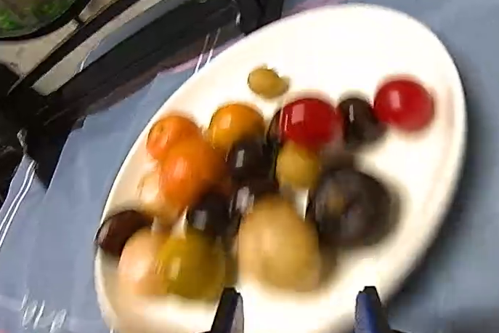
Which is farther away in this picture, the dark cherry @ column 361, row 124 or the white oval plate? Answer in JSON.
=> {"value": "white oval plate"}
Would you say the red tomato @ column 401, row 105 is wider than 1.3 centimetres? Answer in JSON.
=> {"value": true}
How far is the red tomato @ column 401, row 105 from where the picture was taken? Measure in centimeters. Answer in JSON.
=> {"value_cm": 21.8}
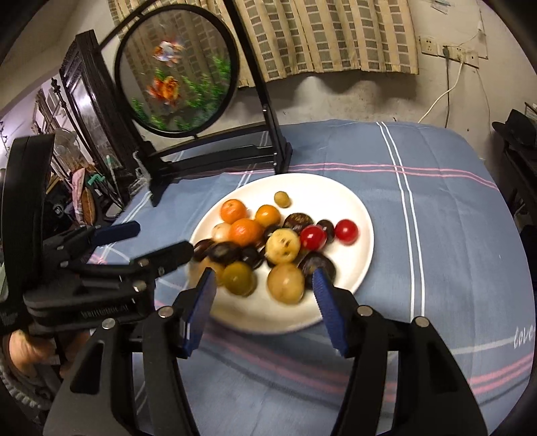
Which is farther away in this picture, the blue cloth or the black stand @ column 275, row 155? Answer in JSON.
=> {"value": "black stand"}
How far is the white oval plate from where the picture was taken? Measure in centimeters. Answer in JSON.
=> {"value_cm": 31.3}
